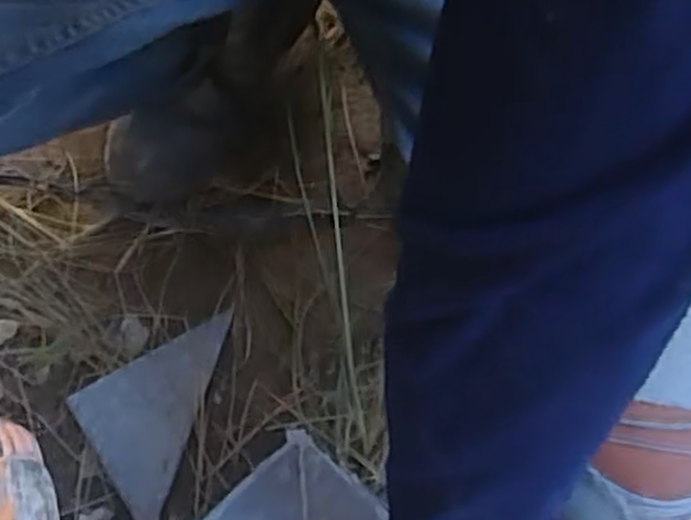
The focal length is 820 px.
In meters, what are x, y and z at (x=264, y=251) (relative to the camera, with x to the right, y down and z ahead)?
(-0.065, -0.007, 0.666)

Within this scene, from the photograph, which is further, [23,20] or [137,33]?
[137,33]

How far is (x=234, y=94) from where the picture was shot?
0.69 metres

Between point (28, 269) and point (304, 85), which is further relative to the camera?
point (304, 85)

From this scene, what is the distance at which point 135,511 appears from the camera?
568mm

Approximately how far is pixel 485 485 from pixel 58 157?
55.9 centimetres

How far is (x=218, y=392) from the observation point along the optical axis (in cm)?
61.4

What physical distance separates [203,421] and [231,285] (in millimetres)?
111

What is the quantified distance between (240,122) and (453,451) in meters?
0.48

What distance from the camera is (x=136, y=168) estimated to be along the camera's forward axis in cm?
68.4

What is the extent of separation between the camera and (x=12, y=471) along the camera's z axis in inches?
15.61

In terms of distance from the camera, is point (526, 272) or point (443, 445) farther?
point (443, 445)

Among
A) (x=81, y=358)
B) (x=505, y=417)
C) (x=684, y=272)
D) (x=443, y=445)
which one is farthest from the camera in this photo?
(x=81, y=358)

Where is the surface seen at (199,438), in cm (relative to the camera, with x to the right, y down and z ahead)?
(-10.5, 12.9, 59.4)

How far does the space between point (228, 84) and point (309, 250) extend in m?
0.15

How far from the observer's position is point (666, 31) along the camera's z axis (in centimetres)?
16.6

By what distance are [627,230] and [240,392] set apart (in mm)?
445

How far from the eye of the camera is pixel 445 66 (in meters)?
0.22

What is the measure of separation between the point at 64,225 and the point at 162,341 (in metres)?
0.15

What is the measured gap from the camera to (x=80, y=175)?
2.382 ft

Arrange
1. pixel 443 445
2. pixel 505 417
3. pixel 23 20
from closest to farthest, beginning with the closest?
pixel 505 417 → pixel 443 445 → pixel 23 20

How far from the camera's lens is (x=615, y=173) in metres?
0.20

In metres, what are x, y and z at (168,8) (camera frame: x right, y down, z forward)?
(-0.103, -0.147, 0.495)
